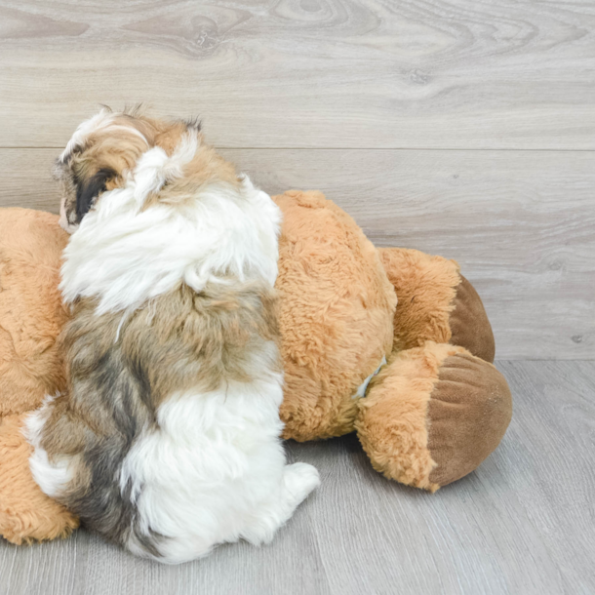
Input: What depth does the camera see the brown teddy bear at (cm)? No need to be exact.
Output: It's roughly 67 cm from the lens.
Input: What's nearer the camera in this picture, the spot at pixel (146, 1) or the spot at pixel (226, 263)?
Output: Pretty sure it's the spot at pixel (226, 263).
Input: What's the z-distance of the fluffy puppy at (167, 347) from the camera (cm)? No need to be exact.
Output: Roughly 59 cm.
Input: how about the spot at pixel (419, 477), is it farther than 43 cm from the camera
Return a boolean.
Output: True
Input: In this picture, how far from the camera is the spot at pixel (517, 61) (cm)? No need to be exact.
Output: Looks like 74 cm.
